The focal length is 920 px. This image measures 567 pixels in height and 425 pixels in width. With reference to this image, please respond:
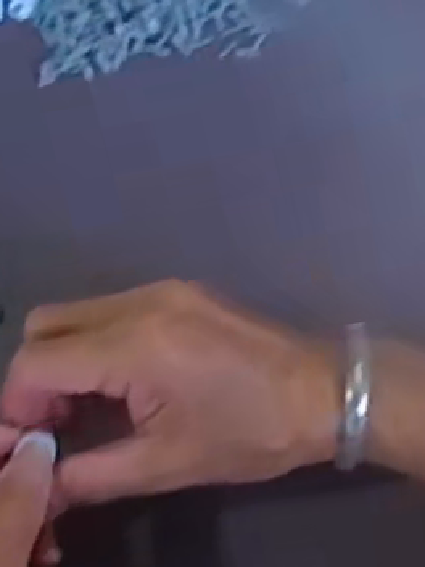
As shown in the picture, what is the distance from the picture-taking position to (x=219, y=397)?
323 mm

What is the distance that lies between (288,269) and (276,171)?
0.064m

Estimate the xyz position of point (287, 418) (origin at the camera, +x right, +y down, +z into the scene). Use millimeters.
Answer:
(27, 48, 332)

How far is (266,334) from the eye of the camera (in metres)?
0.338

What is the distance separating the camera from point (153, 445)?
0.338m

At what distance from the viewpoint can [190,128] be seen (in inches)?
22.98

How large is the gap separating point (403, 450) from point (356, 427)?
0.064ft

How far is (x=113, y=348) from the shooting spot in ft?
1.064

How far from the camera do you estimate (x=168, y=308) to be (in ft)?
1.081

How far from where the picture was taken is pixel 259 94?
600mm

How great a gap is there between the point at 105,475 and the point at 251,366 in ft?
0.228

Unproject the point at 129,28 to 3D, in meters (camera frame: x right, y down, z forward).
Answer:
(-0.042, -0.132, 0.488)

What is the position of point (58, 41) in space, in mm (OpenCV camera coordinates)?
(-79, -126, 494)

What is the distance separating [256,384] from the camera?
325 mm

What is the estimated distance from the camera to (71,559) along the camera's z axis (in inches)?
14.40

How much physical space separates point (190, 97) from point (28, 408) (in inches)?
11.39
